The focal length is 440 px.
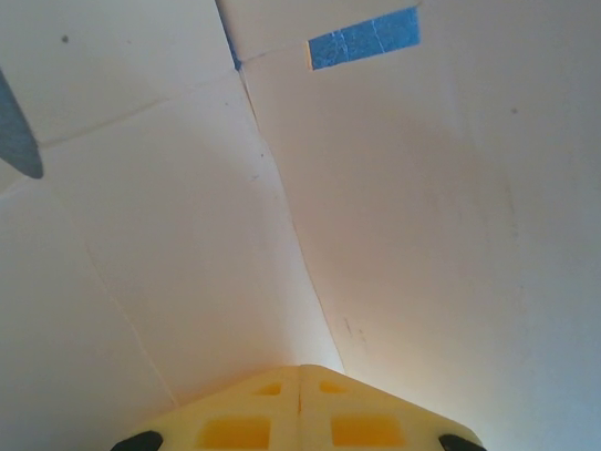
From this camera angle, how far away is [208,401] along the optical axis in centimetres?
7.5

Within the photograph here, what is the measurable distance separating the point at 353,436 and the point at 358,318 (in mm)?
29

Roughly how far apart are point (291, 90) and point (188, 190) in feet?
0.08

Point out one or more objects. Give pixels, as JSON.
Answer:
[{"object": "creased paper box", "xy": [410, 247]}]

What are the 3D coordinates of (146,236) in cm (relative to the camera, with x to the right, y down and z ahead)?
(-2.5, 0.2, 7.0)

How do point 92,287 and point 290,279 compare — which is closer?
point 92,287

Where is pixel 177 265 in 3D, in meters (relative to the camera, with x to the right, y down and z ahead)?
(-0.021, 0.007, 0.073)

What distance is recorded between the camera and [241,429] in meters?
0.07

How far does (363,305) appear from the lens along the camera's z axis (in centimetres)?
9.6

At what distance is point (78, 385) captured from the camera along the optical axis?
0.214ft

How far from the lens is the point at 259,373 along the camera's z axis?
8.7 centimetres

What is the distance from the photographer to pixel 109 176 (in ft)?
0.21

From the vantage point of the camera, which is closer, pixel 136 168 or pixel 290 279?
pixel 136 168

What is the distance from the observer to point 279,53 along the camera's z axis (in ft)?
0.24

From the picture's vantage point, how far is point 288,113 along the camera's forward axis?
0.08 metres
